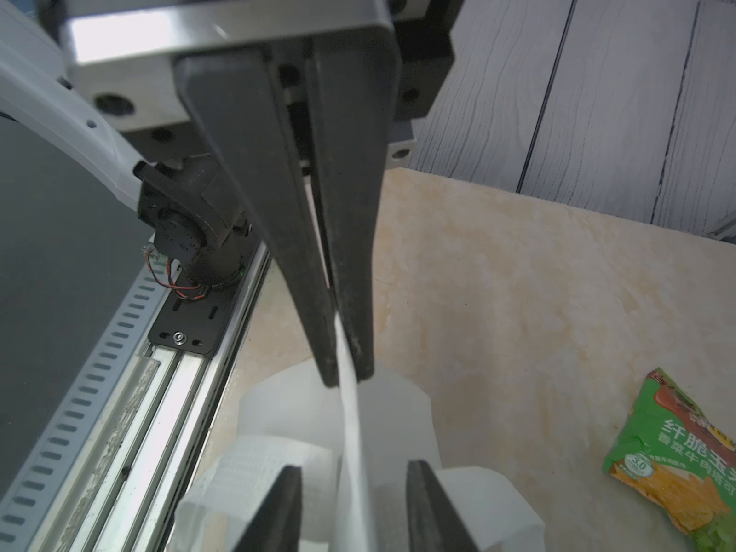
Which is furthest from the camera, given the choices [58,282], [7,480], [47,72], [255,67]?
[58,282]

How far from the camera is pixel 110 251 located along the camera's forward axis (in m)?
0.35

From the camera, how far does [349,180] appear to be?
0.07 metres

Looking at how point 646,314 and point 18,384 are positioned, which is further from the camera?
point 646,314

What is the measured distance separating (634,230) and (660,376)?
24.4 cm

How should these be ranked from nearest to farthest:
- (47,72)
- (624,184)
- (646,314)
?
1. (47,72)
2. (646,314)
3. (624,184)

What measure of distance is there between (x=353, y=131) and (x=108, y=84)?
0.167 ft

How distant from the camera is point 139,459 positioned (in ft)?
0.85

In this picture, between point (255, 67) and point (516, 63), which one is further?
point (516, 63)

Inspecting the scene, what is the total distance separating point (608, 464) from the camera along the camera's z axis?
0.983ft

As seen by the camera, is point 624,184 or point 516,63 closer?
point 516,63

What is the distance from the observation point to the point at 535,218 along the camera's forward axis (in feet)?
1.60

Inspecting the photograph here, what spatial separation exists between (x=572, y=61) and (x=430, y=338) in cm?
37.5

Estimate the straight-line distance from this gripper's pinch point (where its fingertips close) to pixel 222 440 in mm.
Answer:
246

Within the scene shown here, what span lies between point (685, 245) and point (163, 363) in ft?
2.41

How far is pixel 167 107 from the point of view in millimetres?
70

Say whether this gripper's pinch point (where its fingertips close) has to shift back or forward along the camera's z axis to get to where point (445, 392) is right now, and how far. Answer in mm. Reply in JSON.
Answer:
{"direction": "forward", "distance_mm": 241}

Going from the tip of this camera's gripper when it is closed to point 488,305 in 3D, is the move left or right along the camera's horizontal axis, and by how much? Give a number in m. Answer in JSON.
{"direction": "right", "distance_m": 0.154}

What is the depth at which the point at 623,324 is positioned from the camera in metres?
0.41

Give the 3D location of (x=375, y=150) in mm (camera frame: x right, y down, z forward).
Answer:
(1, -27, 74)

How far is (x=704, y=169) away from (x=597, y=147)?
149 mm

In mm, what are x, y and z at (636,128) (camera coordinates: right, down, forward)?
(370, -189, 466)

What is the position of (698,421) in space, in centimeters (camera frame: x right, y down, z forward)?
(32.9, 13.6, 32.3)

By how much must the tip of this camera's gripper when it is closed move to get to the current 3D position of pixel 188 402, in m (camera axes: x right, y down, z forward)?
(-0.174, 0.062, 0.199)

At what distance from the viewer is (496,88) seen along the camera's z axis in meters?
0.46

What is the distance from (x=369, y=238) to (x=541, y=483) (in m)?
0.34

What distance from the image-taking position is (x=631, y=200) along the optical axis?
53.9cm
